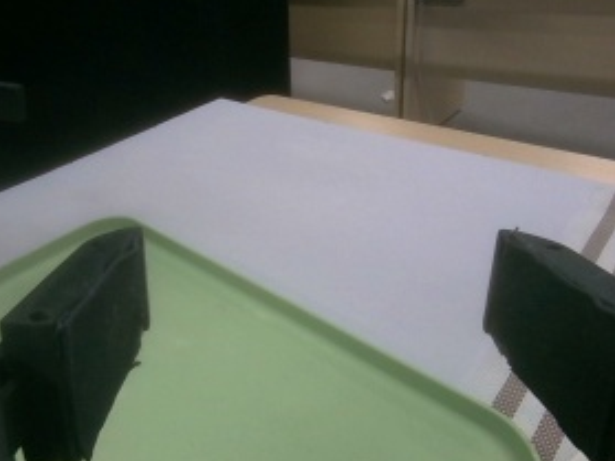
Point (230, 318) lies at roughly 0.320 meters from the camera.
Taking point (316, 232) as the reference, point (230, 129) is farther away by 0.192 meters.
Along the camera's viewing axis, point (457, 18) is 1.712 meters out.
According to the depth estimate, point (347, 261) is 0.371 meters from the camera.
